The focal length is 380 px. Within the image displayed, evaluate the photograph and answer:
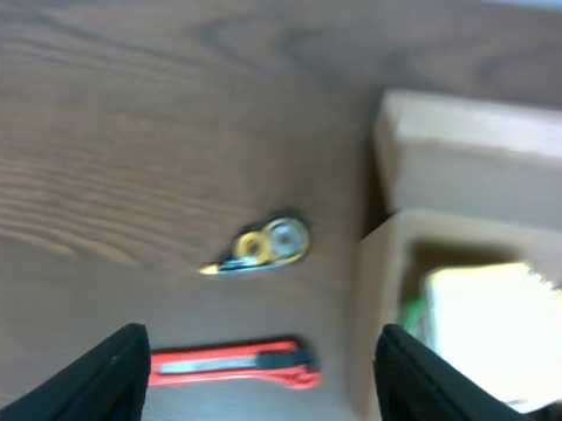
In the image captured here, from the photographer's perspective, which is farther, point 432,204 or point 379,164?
point 379,164

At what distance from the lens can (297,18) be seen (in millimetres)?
404

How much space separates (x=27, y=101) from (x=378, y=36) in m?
0.368

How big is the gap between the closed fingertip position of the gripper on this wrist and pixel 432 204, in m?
0.199

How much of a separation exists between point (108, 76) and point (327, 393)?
0.366 meters

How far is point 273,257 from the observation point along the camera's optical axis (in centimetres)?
32.7

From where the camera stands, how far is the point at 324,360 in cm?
31.7

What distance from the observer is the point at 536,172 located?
33.1 centimetres

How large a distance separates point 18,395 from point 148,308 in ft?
0.418

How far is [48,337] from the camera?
1.031 feet

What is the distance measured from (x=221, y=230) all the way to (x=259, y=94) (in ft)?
0.470

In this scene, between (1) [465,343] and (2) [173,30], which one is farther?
(2) [173,30]

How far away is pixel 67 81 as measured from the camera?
378mm

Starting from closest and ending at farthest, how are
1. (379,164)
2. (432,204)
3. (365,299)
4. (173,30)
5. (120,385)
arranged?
1. (120,385)
2. (432,204)
3. (365,299)
4. (379,164)
5. (173,30)

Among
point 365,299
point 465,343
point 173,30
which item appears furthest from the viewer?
point 173,30

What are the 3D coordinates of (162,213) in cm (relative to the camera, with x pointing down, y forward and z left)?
(0.3, 34.5, 11.0)

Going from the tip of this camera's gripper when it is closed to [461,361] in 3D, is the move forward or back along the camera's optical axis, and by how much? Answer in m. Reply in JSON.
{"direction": "forward", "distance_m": 0.139}

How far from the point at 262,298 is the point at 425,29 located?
0.323 metres

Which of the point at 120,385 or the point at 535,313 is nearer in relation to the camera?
the point at 120,385

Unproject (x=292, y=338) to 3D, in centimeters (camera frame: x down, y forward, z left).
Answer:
(10.8, 32.1, -0.9)

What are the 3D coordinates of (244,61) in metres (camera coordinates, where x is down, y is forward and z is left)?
(-0.153, 0.389, 0.038)

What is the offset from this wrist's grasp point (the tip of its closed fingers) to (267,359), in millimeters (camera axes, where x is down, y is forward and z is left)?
(86, 210, 5)

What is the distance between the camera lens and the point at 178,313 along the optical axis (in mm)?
323

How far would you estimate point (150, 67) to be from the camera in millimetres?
384

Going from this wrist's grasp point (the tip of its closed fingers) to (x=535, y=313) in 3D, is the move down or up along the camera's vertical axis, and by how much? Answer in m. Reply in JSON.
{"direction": "down", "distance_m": 0.030}

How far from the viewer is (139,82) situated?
0.380 metres

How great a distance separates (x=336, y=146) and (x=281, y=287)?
0.467ft
